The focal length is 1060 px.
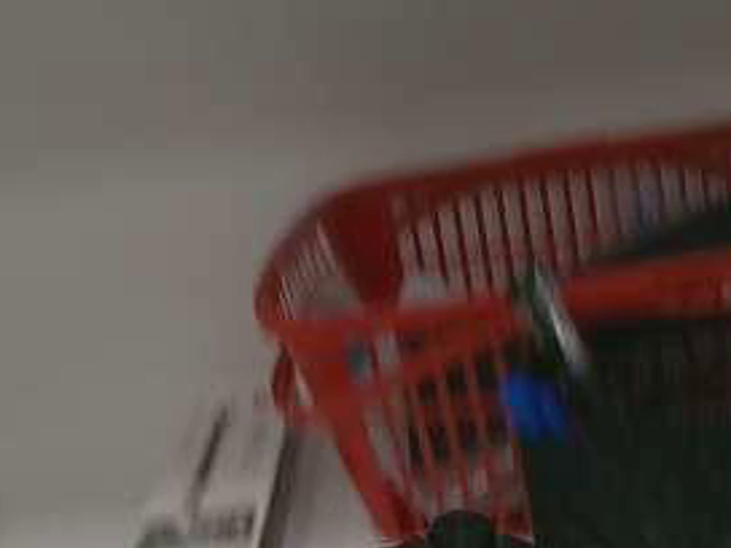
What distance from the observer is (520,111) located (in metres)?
0.516

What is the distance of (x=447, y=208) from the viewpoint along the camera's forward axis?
52.4 centimetres

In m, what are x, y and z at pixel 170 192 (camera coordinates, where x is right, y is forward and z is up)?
(-0.100, 0.553, 0.042)

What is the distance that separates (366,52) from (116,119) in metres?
0.132

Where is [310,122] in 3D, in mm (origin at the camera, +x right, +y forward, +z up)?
(-27, 529, 75)

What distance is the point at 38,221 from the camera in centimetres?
56.8

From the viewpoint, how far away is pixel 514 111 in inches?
20.31

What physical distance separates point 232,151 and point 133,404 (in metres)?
0.156

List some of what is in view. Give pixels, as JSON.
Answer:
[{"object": "red basket", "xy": [640, 280]}]

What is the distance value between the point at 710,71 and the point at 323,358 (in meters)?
0.244

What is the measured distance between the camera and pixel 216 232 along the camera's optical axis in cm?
55.9

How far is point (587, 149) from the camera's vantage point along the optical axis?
0.502 metres

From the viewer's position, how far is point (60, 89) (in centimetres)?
53.6

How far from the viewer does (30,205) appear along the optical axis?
1.854 feet

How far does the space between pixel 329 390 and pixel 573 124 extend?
0.200m
